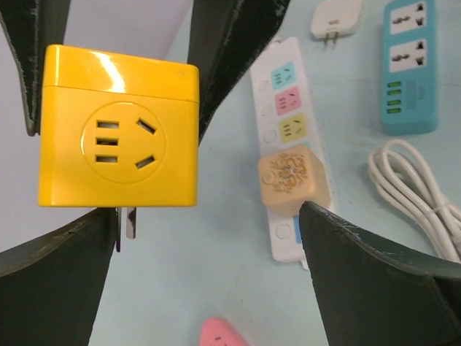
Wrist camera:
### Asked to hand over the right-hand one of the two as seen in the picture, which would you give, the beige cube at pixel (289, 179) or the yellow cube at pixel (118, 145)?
the beige cube

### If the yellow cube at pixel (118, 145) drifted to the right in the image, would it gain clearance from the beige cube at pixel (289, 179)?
no

